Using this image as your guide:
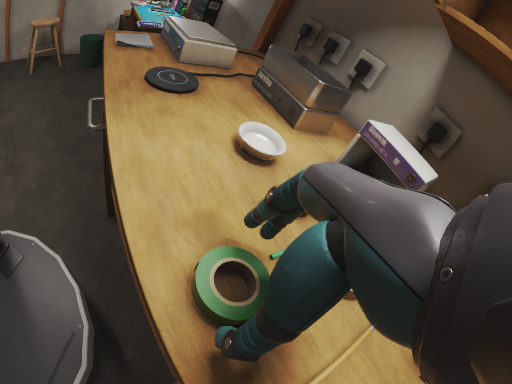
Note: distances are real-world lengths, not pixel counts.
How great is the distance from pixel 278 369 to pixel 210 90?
42.2cm

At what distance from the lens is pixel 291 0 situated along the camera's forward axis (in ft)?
2.16

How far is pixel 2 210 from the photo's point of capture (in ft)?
2.28

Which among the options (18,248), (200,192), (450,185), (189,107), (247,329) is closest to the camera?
(247,329)

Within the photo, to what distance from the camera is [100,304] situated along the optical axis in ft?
2.38

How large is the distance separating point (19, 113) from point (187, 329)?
1911 mm

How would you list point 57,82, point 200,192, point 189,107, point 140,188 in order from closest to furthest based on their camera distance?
1. point 140,188
2. point 200,192
3. point 189,107
4. point 57,82

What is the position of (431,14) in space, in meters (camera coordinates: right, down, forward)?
(0.414, -0.419, 0.358)

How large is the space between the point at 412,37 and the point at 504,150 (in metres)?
0.34

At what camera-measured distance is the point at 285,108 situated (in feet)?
1.41

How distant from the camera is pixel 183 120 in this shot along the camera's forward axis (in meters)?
0.32

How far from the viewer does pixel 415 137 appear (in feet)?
1.56

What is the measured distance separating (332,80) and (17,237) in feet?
3.30

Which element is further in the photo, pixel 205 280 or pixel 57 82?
pixel 57 82

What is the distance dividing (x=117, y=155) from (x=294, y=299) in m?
0.23

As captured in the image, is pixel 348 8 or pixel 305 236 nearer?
pixel 305 236

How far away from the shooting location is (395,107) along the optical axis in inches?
19.79

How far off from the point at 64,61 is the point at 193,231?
2.62m

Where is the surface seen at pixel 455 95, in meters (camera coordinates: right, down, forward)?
(0.436, -0.211, 0.377)

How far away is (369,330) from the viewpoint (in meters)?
0.20

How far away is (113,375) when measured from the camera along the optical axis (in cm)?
57.5

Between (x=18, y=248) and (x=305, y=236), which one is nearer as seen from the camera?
(x=305, y=236)

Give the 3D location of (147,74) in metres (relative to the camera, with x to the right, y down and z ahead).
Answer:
(-0.182, -0.198, 0.349)
